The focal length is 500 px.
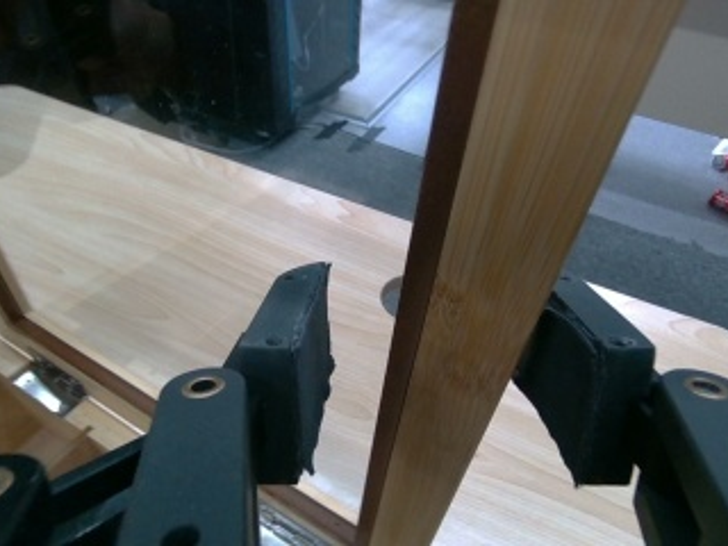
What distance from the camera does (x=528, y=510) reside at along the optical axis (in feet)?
0.894

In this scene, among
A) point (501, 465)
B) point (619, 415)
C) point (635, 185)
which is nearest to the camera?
point (619, 415)

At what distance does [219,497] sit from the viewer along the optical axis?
1.98 inches

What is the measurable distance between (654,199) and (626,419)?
185.4cm

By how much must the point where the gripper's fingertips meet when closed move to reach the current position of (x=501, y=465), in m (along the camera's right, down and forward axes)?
(0.069, 0.108, 0.179)

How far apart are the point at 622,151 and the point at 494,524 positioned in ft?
6.335

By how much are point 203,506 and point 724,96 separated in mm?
1610

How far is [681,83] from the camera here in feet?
4.147

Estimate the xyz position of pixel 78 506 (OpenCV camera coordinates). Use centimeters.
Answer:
(-3.5, 2.9, 6.2)

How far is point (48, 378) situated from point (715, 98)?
61.71 inches

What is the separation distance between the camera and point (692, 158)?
6.075 ft

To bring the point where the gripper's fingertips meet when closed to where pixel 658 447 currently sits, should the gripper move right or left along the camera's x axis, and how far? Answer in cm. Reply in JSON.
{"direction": "right", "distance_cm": 2.7}

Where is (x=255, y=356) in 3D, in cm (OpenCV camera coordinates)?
(-1.6, 1.2, 7.3)

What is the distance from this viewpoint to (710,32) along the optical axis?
3.826 ft

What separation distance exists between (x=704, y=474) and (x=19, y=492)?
0.241 feet

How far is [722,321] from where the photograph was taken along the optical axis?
1.267m

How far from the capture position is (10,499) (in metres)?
0.052

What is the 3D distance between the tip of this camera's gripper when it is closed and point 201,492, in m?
0.070

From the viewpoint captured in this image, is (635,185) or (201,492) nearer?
(201,492)

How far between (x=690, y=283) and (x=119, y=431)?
1.540 m

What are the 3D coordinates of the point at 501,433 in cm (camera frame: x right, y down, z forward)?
(8.6, 10.0, 30.5)

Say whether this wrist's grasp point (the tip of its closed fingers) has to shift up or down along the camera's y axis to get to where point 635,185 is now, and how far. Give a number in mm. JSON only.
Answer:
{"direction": "up", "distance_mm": 314}

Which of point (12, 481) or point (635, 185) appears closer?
point (12, 481)

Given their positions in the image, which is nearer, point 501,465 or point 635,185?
point 501,465

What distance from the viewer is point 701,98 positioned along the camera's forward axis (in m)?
1.271

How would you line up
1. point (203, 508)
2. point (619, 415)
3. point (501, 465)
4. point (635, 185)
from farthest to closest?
1. point (635, 185)
2. point (501, 465)
3. point (619, 415)
4. point (203, 508)

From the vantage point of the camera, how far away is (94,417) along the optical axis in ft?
0.731
